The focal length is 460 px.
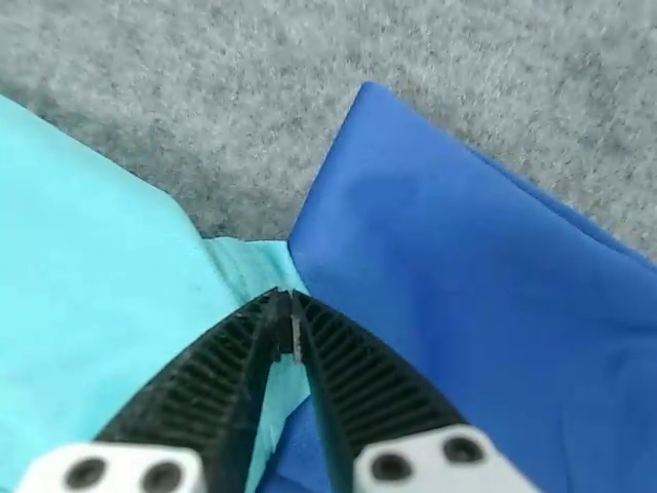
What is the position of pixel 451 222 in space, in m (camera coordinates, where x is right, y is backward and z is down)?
(0.039, -0.141, -0.005)

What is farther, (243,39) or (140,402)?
(243,39)

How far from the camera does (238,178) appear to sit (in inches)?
6.05

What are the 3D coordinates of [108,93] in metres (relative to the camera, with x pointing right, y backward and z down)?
(-0.066, -0.145, -0.045)

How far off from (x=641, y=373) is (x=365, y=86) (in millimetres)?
126

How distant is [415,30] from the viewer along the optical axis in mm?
152

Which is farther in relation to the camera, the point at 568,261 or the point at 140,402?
the point at 568,261

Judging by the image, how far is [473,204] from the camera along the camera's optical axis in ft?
0.46

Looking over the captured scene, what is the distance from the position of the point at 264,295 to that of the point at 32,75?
0.320 feet

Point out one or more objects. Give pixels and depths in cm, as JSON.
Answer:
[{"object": "folded blue shirt", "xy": [492, 308], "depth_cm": 14.8}]

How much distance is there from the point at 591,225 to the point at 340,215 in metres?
0.08

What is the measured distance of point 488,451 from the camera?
0.08m

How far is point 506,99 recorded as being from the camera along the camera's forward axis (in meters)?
0.16

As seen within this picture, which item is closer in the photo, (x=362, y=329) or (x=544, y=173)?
(x=362, y=329)

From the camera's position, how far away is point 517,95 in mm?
160

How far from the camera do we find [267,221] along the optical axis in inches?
6.19

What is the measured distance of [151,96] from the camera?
14.6cm
